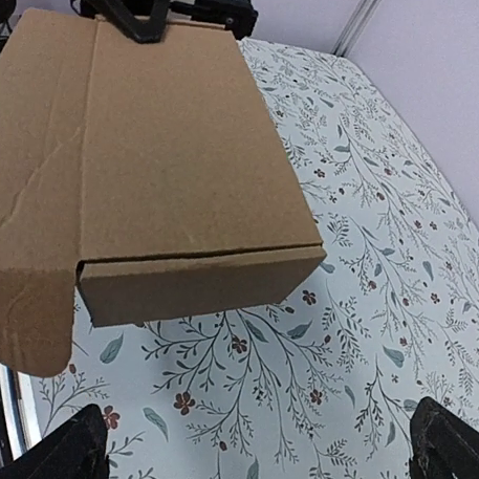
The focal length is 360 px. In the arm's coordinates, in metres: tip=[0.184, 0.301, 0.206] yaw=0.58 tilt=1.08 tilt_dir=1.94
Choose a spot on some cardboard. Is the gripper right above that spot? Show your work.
Cardboard: at (125, 175)
Going straight down, the gripper lands at: (168, 445)
Offset right in the image ≈ -0.050 m
Offset up in the image ≈ 0.082 m
Image right, in the arm's axes = (cos(yaw), sin(yaw)) = (cos(0.58), sin(0.58)) = (0.836, 0.548)
Image up, in the arm's axes = (-sin(yaw), cos(yaw)) = (-0.548, 0.836)
Move = offset right × image right + offset up × image up = -0.050 × (0.836, 0.548) + 0.082 × (-0.548, 0.836) = (-0.087, 0.041) m
Goal = tip + move = (0.184, 0.301) + (-0.087, 0.041) = (0.097, 0.342) m
Length of the move = √((-0.087)² + 0.041²) = 0.096 m
Lined up (within 0.02 m)? 0.096 ≥ 0.02, so no
